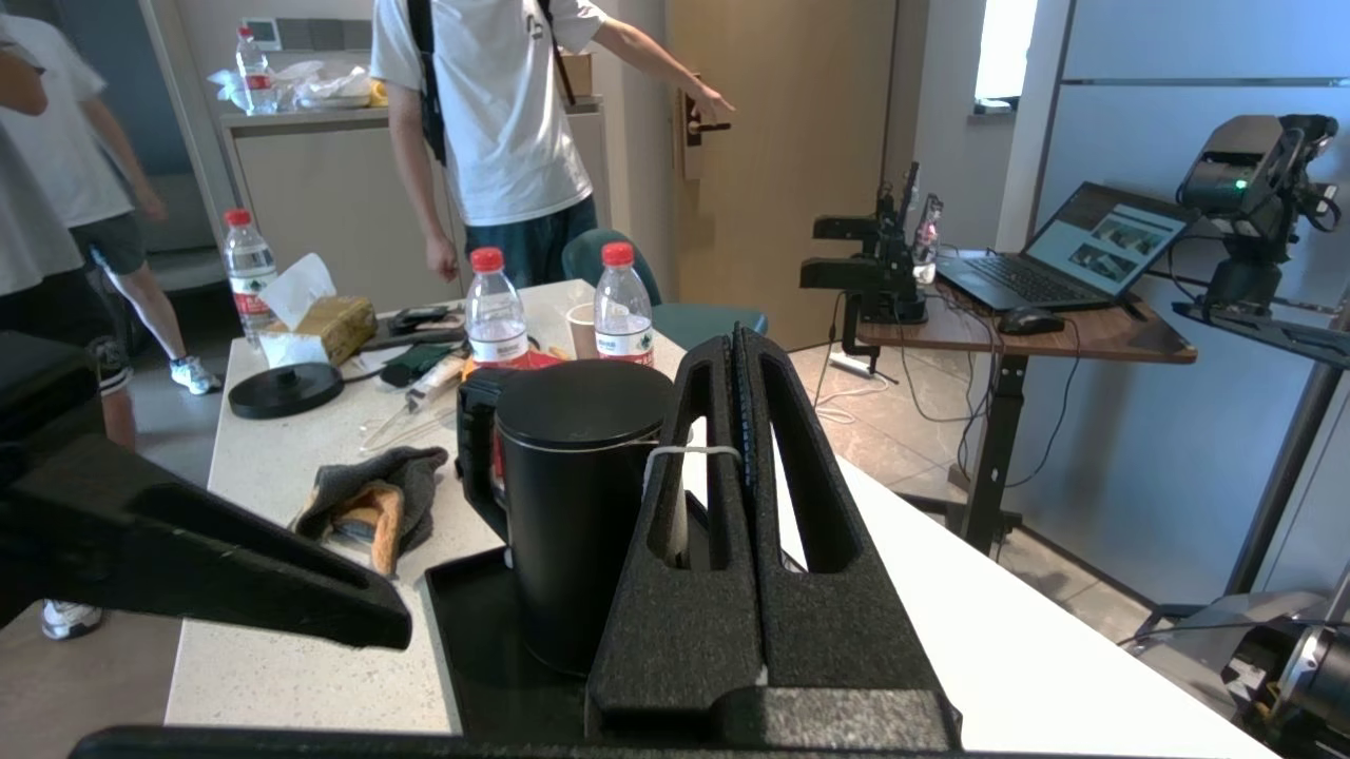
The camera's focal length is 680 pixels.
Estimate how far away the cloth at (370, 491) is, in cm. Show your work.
True size ≈ 10.8 cm
Edges: (321, 468), (432, 520)
Size in pixels = √((432 − 321)² + (520 − 468)²) = 123 px
Distance from the camera = focal length × true size / size in pixels = 680 × 10.8 / 123 = 59.7 cm
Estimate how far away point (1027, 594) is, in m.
0.515
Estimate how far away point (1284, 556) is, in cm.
121.3
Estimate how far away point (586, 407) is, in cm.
42.9
